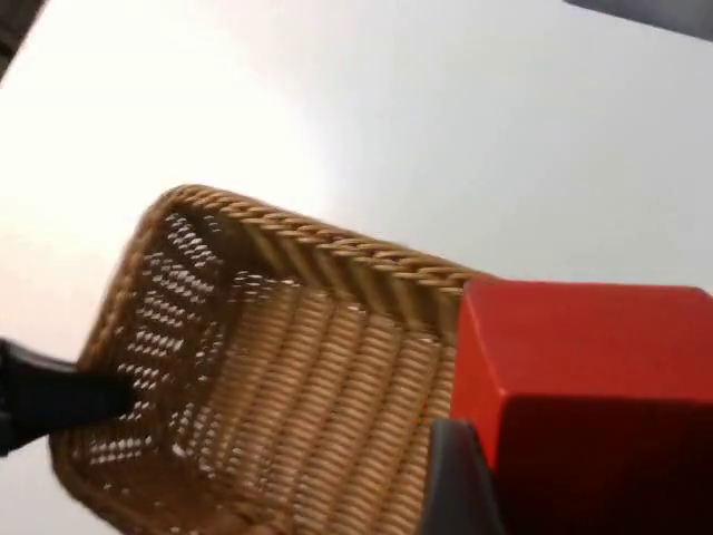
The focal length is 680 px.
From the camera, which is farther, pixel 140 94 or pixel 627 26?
pixel 140 94

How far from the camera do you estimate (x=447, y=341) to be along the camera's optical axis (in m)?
0.448

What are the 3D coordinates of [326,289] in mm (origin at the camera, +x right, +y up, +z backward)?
(-20, -2, -482)

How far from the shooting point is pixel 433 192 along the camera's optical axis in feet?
1.666

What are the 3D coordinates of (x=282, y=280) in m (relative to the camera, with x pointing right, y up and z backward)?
(-0.054, 0.005, -0.502)

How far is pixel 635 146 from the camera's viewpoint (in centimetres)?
46.4

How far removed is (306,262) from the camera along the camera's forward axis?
0.448 metres

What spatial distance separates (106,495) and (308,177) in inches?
11.03

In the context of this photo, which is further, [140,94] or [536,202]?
[140,94]

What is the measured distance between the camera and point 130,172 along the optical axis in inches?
24.42

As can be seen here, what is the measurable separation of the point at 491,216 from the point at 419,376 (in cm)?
12.7

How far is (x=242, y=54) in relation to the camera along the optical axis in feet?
2.001

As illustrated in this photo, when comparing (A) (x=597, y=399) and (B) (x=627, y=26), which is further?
(B) (x=627, y=26)

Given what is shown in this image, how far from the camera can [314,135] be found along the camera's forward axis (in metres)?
0.560

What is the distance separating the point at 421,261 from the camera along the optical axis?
38.8 cm

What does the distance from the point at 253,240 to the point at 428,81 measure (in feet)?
0.656

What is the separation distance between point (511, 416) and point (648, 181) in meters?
0.403

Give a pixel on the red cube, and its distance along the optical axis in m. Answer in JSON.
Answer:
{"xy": [585, 390], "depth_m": 0.100}
